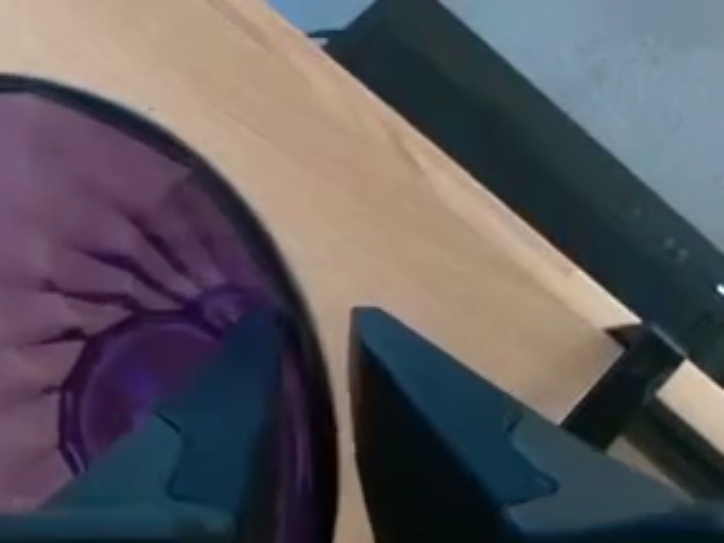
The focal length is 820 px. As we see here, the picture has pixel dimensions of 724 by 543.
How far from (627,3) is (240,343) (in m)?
1.361

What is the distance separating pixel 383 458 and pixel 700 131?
4.268 feet

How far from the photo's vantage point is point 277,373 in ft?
0.299

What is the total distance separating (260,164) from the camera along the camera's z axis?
263 millimetres

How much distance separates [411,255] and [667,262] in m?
0.547

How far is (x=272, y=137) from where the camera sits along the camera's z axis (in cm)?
26.5

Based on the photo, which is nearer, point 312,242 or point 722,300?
point 312,242

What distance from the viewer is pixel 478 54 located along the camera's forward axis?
78.4 cm

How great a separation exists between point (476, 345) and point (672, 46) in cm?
119.3

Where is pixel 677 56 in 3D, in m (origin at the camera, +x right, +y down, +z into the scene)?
(0.473, -0.330, 1.296)

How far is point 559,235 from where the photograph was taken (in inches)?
29.36

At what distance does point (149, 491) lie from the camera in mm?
61

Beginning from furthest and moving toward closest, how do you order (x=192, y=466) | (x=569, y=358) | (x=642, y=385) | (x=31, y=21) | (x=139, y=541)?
(x=31, y=21) → (x=569, y=358) → (x=642, y=385) → (x=192, y=466) → (x=139, y=541)

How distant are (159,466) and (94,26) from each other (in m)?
0.247

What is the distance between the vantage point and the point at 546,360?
249 millimetres

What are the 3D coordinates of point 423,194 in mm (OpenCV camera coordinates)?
(18, -24, 259)

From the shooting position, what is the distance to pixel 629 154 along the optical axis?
1268 millimetres

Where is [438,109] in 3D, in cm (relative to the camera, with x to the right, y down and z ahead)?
(6.8, -15.1, 76.6)

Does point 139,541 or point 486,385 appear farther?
point 486,385

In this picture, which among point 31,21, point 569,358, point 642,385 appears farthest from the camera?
point 31,21

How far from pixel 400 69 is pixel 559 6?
2.128ft

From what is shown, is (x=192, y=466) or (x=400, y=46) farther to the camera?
(x=400, y=46)

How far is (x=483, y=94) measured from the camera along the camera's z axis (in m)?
0.772
